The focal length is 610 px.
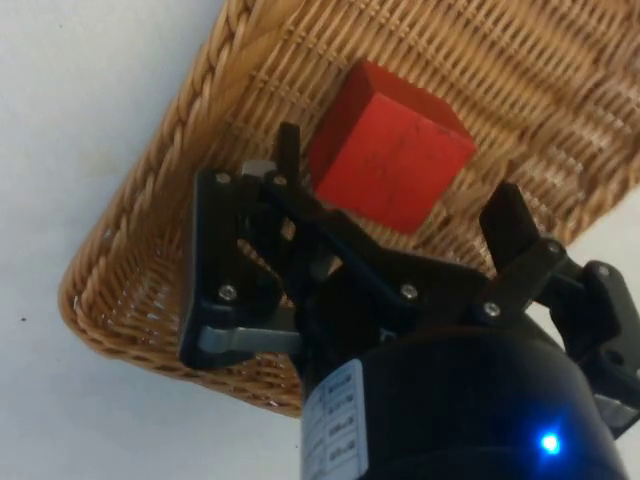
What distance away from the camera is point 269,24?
0.241m

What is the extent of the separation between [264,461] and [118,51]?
1.009 feet

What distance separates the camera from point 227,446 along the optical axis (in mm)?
438

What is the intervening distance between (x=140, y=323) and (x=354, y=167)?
0.136 m

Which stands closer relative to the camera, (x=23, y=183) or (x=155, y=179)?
(x=155, y=179)

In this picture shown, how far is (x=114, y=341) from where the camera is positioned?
0.282m

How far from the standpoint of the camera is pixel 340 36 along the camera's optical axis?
266mm

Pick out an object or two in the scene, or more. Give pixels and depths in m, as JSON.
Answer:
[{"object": "cube", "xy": [390, 159], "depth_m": 0.239}]

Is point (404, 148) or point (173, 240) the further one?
point (173, 240)

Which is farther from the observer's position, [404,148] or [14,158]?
[14,158]

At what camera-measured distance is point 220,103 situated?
0.818ft

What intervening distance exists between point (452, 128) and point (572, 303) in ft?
0.290

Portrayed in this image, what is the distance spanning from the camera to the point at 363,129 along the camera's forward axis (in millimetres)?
230

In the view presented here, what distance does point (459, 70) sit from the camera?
279 mm

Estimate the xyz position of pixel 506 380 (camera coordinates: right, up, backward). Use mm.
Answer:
(34, -24, -112)

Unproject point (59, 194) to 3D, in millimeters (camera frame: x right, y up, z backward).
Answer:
(-132, 28, -309)

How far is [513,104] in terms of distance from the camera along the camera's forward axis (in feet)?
0.956

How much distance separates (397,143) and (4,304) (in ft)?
0.810
